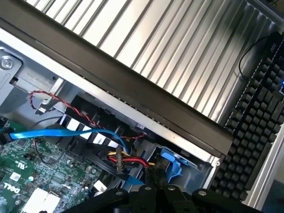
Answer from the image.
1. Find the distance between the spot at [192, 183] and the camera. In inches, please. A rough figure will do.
9
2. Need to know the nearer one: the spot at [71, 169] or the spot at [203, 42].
spot at [71, 169]
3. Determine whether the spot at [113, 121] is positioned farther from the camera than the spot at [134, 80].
Yep.
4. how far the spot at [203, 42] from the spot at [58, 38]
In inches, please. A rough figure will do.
13
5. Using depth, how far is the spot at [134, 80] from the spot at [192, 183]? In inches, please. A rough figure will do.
6
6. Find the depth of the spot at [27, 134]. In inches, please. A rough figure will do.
8
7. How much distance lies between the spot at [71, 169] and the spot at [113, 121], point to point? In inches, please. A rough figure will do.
6
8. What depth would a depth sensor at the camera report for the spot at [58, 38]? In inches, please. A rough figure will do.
7
